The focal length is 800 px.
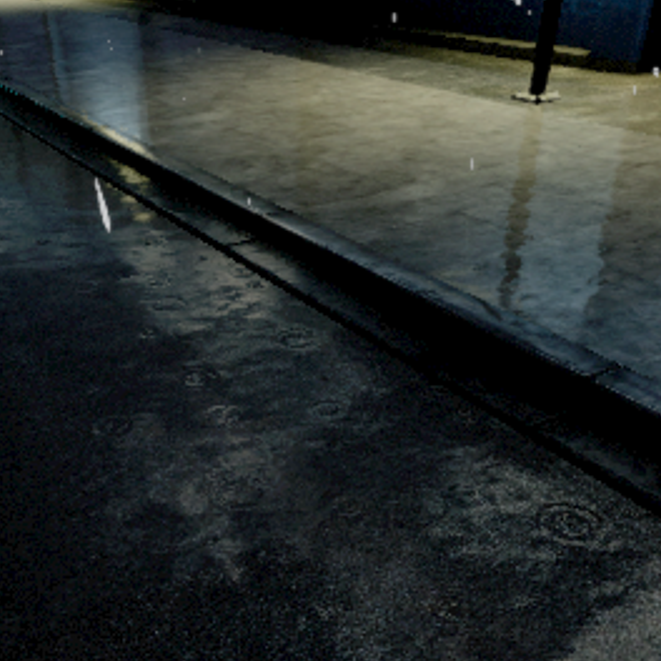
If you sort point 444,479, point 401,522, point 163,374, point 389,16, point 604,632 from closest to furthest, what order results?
1. point 604,632
2. point 401,522
3. point 444,479
4. point 163,374
5. point 389,16

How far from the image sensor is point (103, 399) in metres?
5.27

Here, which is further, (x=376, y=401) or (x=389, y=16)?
(x=389, y=16)

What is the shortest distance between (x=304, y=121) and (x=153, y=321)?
5849mm

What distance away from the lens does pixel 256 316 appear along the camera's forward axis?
6514 mm

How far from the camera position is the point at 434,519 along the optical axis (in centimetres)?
430

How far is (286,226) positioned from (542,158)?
11.7 feet

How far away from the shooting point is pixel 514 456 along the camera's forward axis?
4.87 metres

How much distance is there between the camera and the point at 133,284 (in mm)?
7064

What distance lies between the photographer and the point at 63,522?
4.10 meters

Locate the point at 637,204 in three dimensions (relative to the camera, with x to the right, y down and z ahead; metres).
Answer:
(2.78, -1.09, 8.29)

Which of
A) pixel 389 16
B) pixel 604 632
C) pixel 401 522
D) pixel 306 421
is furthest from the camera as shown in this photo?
pixel 389 16

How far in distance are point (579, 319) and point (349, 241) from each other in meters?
2.13

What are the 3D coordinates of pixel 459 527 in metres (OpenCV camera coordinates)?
(0.66, 1.05, 4.25)

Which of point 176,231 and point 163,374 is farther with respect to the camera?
point 176,231

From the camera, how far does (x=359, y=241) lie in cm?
731

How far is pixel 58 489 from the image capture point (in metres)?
4.35

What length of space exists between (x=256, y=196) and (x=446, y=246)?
2.18 meters

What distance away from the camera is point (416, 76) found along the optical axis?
1546 centimetres

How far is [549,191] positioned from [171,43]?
12.2 meters

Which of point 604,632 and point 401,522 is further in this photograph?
point 401,522

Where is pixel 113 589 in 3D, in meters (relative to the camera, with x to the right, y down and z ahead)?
(-1.06, 1.27, 3.66)

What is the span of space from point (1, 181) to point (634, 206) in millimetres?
7126
